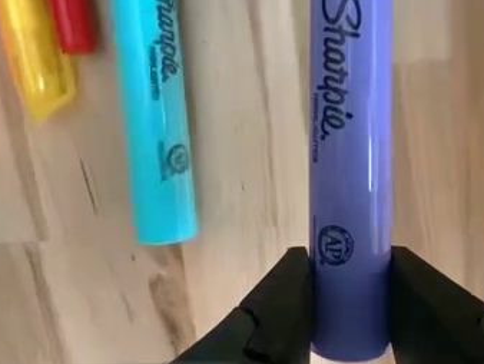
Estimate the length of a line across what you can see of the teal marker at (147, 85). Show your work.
Actual span ≈ 1.7 cm
Endpoints: (120, 88), (183, 82)
Span in pixels = √((183 - 120)² + (88 - 82)²) = 63 px
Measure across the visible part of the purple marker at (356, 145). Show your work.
Actual span ≈ 1.6 cm
Endpoints: (310, 145), (391, 145)
Span in pixels = 391 - 310 = 81 px
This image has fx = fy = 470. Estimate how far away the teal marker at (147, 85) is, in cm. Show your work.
Depth = focal length · actual span / span in pixels = 470 · 1.7 / 63 = 12.7 cm
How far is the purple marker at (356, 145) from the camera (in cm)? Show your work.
Depth = focal length · actual span / span in pixels = 470 · 1.6 / 81 = 9.3 cm
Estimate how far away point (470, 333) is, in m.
0.066
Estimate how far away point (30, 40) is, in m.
0.134
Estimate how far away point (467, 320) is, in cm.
7.0
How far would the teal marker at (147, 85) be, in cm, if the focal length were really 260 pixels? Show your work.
Depth = focal length · actual span / span in pixels = 260 · 1.7 / 63 = 7.0 cm
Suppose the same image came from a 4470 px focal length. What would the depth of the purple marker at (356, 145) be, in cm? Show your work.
Depth = focal length · actual span / span in pixels = 4470 · 1.6 / 81 = 88.3 cm
